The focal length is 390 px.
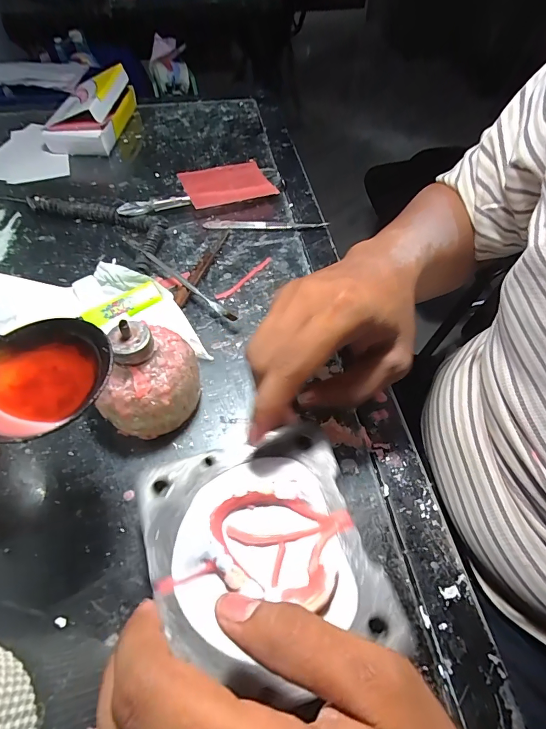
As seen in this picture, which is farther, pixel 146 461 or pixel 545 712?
pixel 545 712

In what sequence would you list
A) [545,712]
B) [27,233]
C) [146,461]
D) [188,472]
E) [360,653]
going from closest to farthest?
[360,653]
[188,472]
[146,461]
[545,712]
[27,233]

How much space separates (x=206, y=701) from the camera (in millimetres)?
109

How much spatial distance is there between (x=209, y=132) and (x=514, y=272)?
461 millimetres

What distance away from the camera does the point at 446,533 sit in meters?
0.25

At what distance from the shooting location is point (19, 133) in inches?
21.20

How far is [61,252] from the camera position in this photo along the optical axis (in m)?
0.40

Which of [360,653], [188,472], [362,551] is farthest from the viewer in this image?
[188,472]

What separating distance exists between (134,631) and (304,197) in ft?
1.50

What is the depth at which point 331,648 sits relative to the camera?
0.436ft

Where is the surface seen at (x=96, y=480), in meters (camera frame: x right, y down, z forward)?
(-0.122, 0.081, 0.269)

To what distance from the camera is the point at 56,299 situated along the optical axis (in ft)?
1.10

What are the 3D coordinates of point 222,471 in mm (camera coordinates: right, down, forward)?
(-30, 64, 230)

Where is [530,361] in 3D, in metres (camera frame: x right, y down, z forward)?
(0.199, -0.002, 0.299)

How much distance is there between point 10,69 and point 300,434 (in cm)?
98.8

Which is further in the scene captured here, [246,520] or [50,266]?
[50,266]

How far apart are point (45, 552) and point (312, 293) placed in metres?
0.23

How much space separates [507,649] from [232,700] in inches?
13.94

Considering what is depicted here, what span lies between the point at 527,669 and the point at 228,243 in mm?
484

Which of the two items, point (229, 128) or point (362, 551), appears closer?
point (362, 551)

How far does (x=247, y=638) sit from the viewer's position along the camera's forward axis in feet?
0.47

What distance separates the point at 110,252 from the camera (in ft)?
1.33

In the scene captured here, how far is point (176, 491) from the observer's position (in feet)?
0.73
